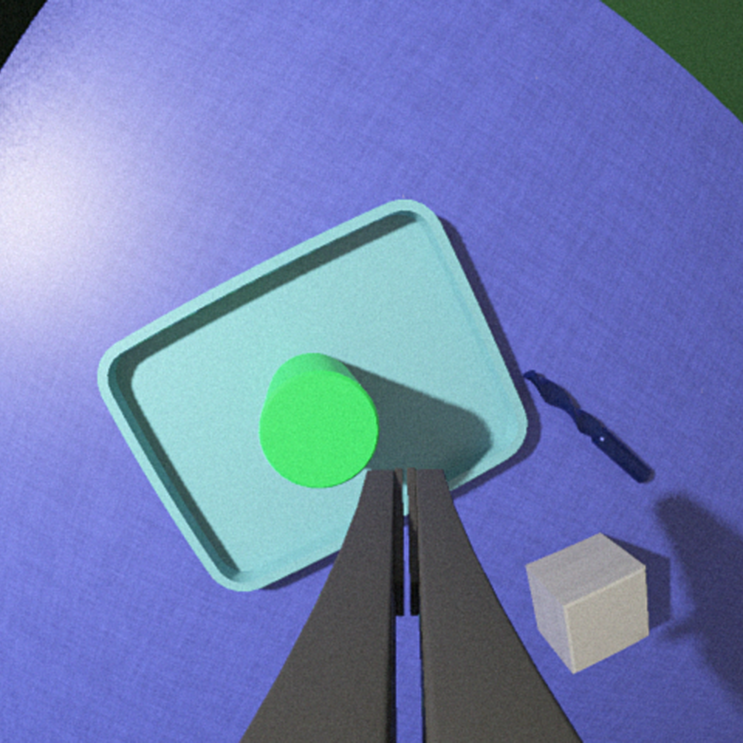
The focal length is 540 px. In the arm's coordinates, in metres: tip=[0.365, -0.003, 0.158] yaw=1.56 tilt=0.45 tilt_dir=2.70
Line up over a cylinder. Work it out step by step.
Cylinder: at (318, 423)
Going straight down, the gripper lands at: (351, 397)
Offset right in the picture ≈ -0.012 m
Offset up in the picture ≈ -0.009 m
Picture right, in the arm's axes = (cos(yaw), sin(yaw)) = (cos(1.56), sin(1.56)) = (0.011, 1.000)
Picture up, in the arm's axes = (-sin(yaw), cos(yaw)) = (-1.000, 0.011)
Move = offset right * picture right + offset up * picture up = -0.012 * (0.011, 1.000) + (-0.009) * (-1.000, 0.011) = (0.009, -0.012) m
Goal = tip + move = (0.365, -0.003) + (0.009, -0.012) = (0.374, -0.015) m
Distance to move = sqrt(0.009^2 + (-0.012)^2) = 0.015 m
Lined up already (within 0.02 m)? 0.015 < 0.02, so yes
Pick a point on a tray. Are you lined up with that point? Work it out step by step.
Tray: at (345, 313)
Going straight down, the gripper lands at: (351, 397)
Offset right in the picture ≈ 0.007 m
Offset up in the picture ≈ 0.029 m
Picture right, in the arm's axes = (cos(yaw), sin(yaw)) = (cos(1.56), sin(1.56)) = (0.011, 1.000)
Picture up, in the arm's axes = (-sin(yaw), cos(yaw)) = (-1.000, 0.011)
Move = offset right * picture right + offset up * picture up = 0.007 * (0.011, 1.000) + 0.029 * (-1.000, 0.011) = (-0.029, 0.007) m
Goal = tip + move = (0.365, -0.003) + (-0.029, 0.007) = (0.336, 0.004) m
Distance to move = sqrt((-0.029)^2 + 0.007^2) = 0.030 m
Lined up (within 0.02 m)? 0.030 >= 0.02, so no
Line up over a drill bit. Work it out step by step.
Drill bit: at (590, 427)
Going straight down, the gripper lands at: (351, 397)
Offset right in the picture ≈ 0.143 m
Offset up in the picture ≈ -0.038 m
Picture right, in the arm's axes = (cos(yaw), sin(yaw)) = (cos(1.56), sin(1.56)) = (0.011, 1.000)
Picture up, in the arm's axes = (-sin(yaw), cos(yaw)) = (-1.000, 0.011)
Move = offset right * picture right + offset up * picture up = 0.143 * (0.011, 1.000) + (-0.038) * (-1.000, 0.011) = (0.040, 0.143) m
Goal = tip + move = (0.365, -0.003) + (0.040, 0.143) = (0.405, 0.140) m
Distance to move = sqrt(0.040^2 + 0.143^2) = 0.148 m
Lined up already (within 0.02 m)? 0.148 >= 0.02, so no
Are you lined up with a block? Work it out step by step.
Block: at (588, 601)
Going straight down, the gripper lands at: (351, 397)
Offset right in the picture ≈ 0.124 m
Offset up in the picture ≈ -0.124 m
Picture right, in the arm's axes = (cos(yaw), sin(yaw)) = (cos(1.56), sin(1.56)) = (0.011, 1.000)
Picture up, in the arm's axes = (-sin(yaw), cos(yaw)) = (-1.000, 0.011)
Move = offset right * picture right + offset up * picture up = 0.124 * (0.011, 1.000) + (-0.124) * (-1.000, 0.011) = (0.125, 0.123) m
Goal = tip + move = (0.365, -0.003) + (0.125, 0.123) = (0.490, 0.120) m
Distance to move = sqrt(0.125^2 + 0.123^2) = 0.175 m
Lined up (within 0.02 m)? 0.175 >= 0.02, so no
